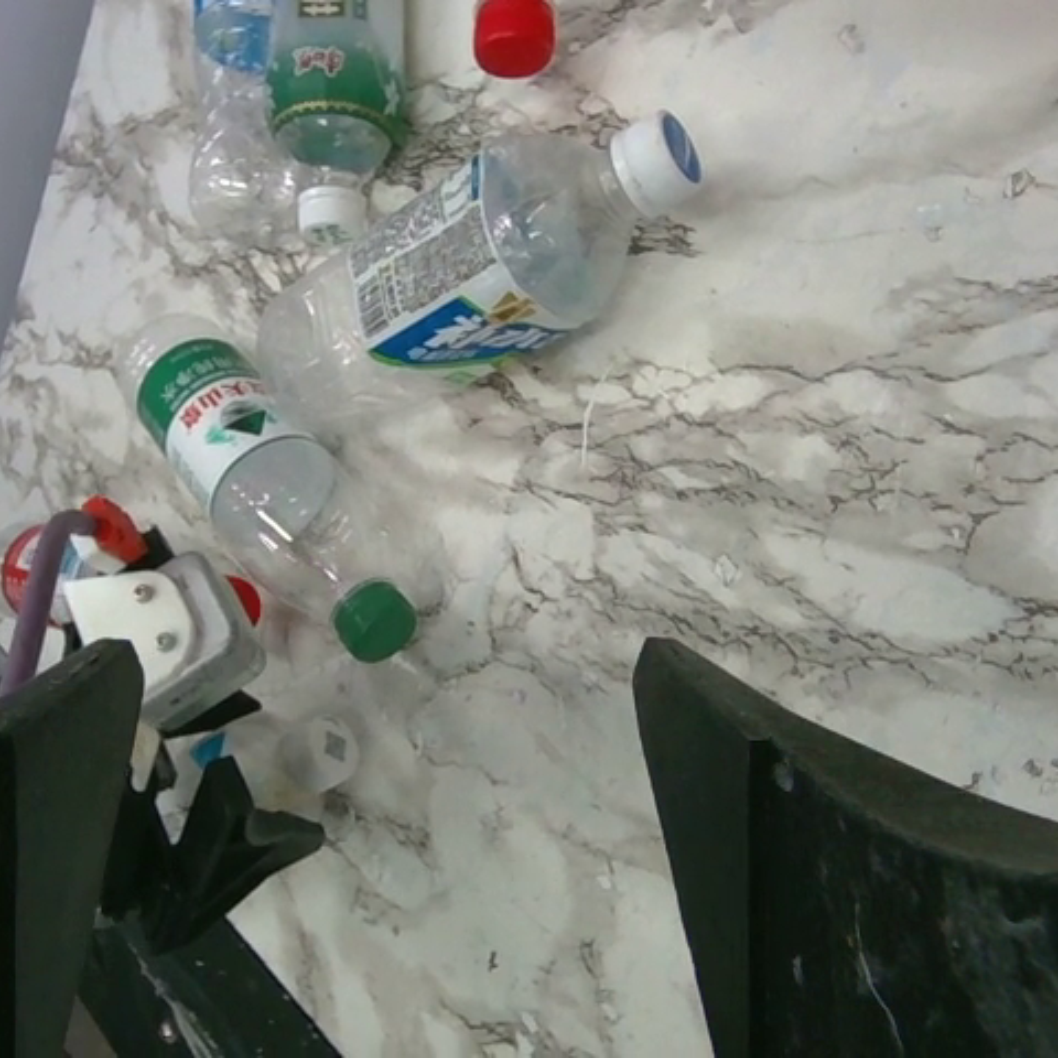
[request] Suppose the bottle at (479,274) is to be moved into the white cap at (655,153)'s column of the photo. Is the needed shift toward the right?
[reply] yes
[request] In a Ken Burns effect going from the bottle at (479,274) to the white cap at (655,153), does the view drift left or right?
[reply] right
[request] Turn the image upside down: which of the bottle at (479,274) or the red cap at (512,49) would now appear lower?
[reply] the red cap
[request] If only a small saucer is free to put one down on, which would fit on it more easily, the white cap at (655,153) or the bottle at (479,274)?
[reply] the white cap
[request] Suppose the right arm holds the bottle at (479,274) and the left arm holds the white cap at (655,153), each across its width. Which arm has its fingers closer together, left arm or right arm?
[reply] left arm
